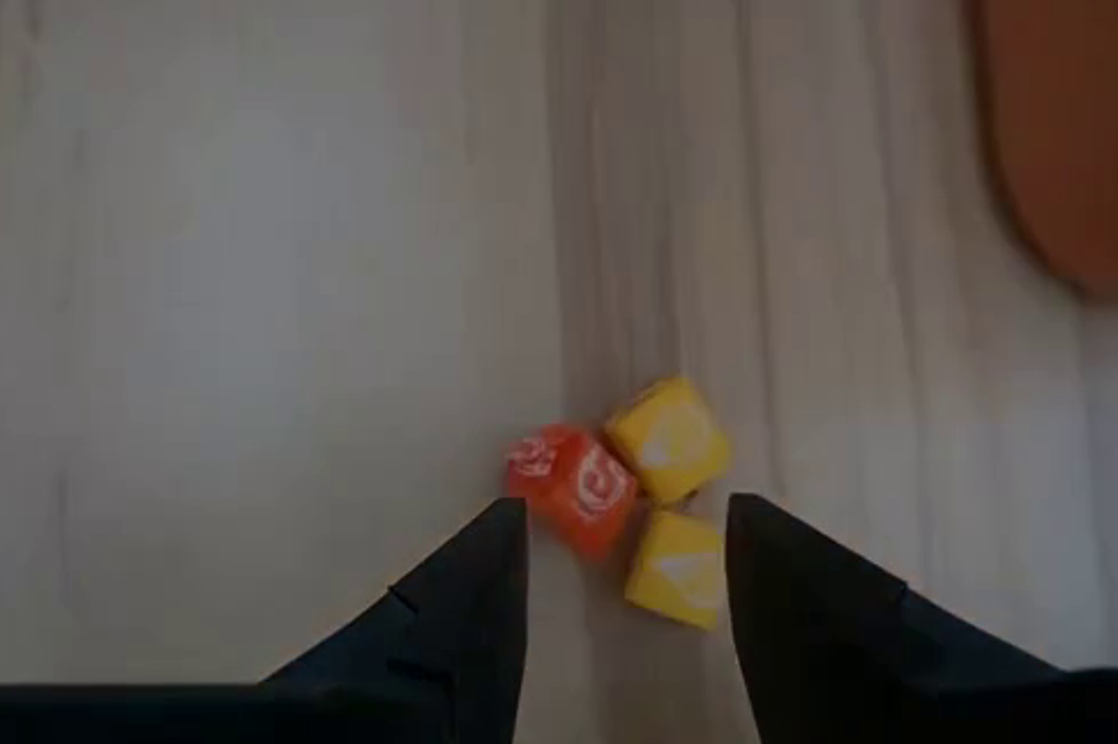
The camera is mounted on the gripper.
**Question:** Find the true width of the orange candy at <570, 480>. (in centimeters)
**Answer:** approximately 1.8 cm

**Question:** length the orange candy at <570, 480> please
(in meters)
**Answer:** approximately 0.026 m

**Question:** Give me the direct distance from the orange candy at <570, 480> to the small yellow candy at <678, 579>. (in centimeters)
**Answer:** approximately 3.1 cm

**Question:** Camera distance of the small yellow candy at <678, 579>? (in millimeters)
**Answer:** approximately 151 mm

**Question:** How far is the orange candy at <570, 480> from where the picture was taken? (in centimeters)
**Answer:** approximately 14.4 cm

